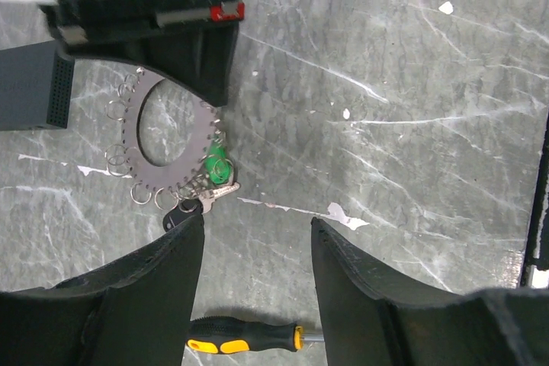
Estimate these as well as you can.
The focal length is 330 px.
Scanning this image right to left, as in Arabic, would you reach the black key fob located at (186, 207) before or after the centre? after
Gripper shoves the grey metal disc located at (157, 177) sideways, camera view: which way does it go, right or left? left
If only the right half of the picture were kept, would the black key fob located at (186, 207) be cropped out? yes
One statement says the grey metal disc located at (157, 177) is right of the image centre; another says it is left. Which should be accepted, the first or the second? the second
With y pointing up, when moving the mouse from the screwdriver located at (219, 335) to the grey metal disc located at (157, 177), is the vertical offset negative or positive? positive
